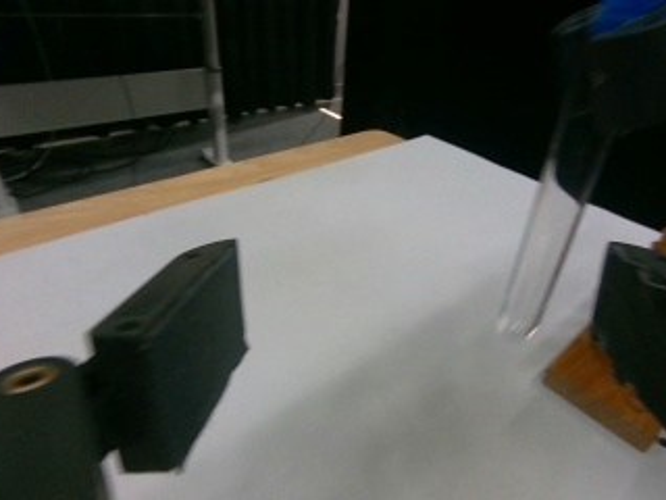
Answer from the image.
- If you stretched a string from the spot at pixel (x=182, y=198) straight to the wooden rack located at (x=604, y=388), how long would it be (cm)? Format: JSON
- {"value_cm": 42.1}
- the depth at the wooden rack located at (x=604, y=388) (cm)? Format: JSON
- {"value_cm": 25.7}
- I'm trying to tell which is farther from the camera, the spot at pixel (x=96, y=203) or the spot at pixel (x=227, y=344). Format: JSON
- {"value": "spot at pixel (x=96, y=203)"}
- Tell me how far into the scene the spot at pixel (x=479, y=107) sits, measured from the camera. Use cm. Format: JSON
- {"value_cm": 116.5}
- As seen in the photo, which lies farther from the camera: the spot at pixel (x=279, y=94) or the spot at pixel (x=182, y=198)? Format: JSON
- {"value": "spot at pixel (x=279, y=94)"}
- Looking at this photo, what's the depth of the spot at pixel (x=242, y=148) (cm)? Format: JSON
- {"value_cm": 209.3}
